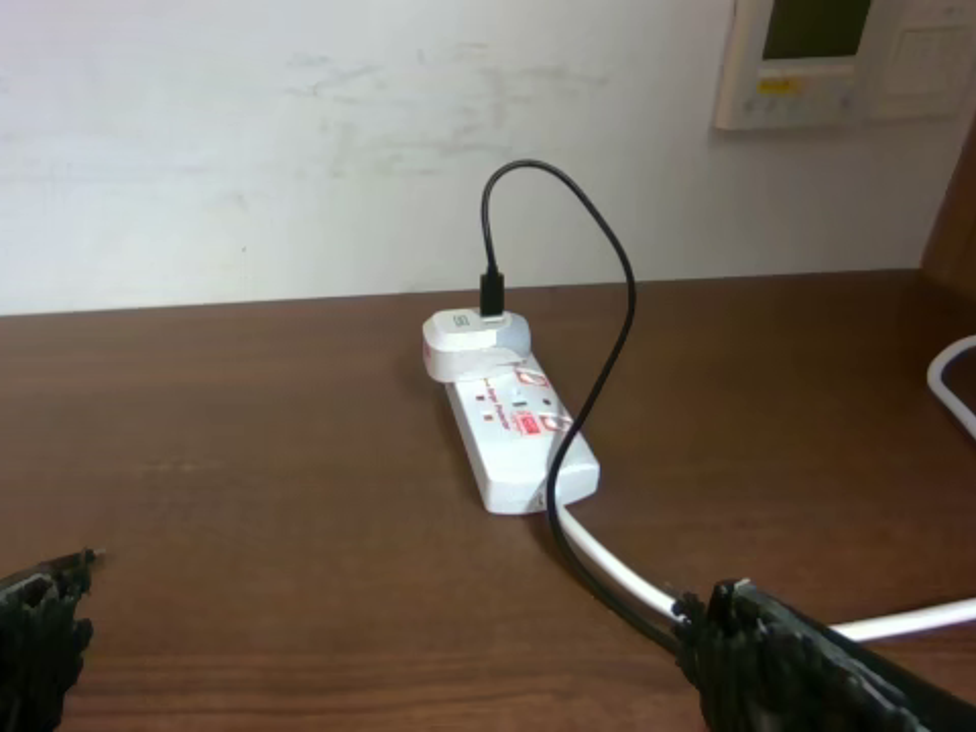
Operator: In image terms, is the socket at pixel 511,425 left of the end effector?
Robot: nope
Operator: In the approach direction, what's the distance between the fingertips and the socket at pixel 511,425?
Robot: approximately 0.265 meters
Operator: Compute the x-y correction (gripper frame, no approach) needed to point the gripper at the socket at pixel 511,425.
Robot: right 0.067 meters / down 0.122 meters
